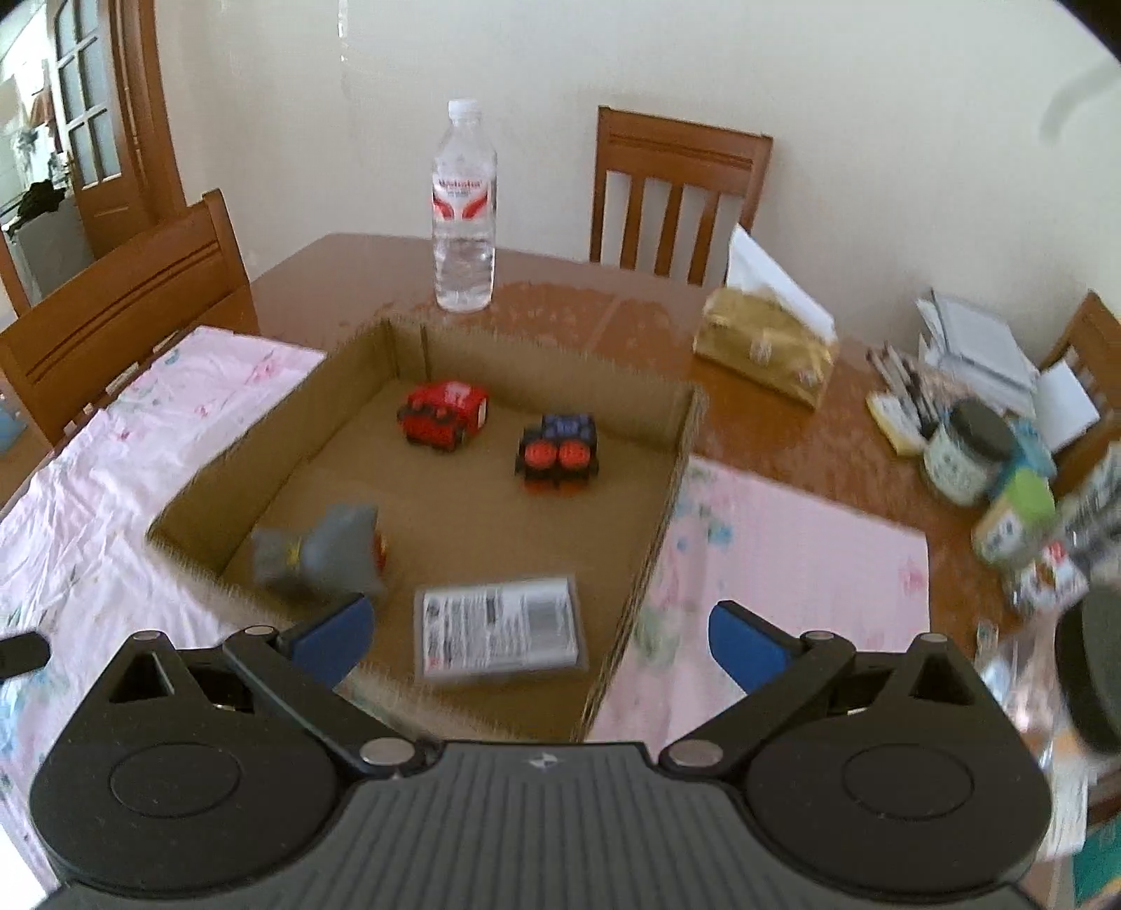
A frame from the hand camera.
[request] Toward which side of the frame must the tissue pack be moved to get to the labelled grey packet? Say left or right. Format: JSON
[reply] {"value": "left"}
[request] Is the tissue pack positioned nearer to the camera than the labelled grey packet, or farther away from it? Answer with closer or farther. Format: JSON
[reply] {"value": "farther"}
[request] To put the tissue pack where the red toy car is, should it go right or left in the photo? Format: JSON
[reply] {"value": "left"}
